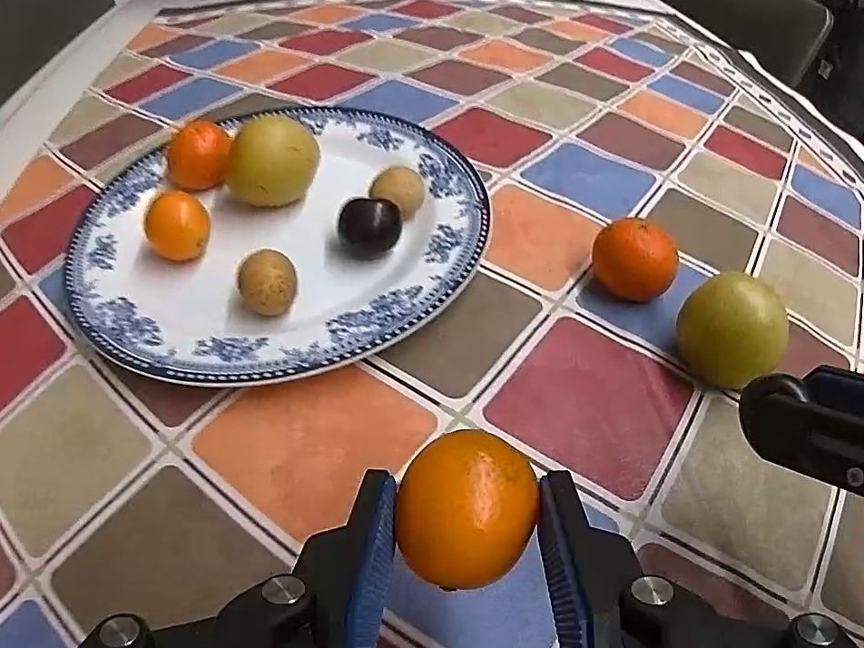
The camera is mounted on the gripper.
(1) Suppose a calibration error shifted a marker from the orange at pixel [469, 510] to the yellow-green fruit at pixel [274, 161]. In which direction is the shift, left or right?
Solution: Left
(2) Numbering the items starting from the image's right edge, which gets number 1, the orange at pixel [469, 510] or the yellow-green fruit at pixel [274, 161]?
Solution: The orange
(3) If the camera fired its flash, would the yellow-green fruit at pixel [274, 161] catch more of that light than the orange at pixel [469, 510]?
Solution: No
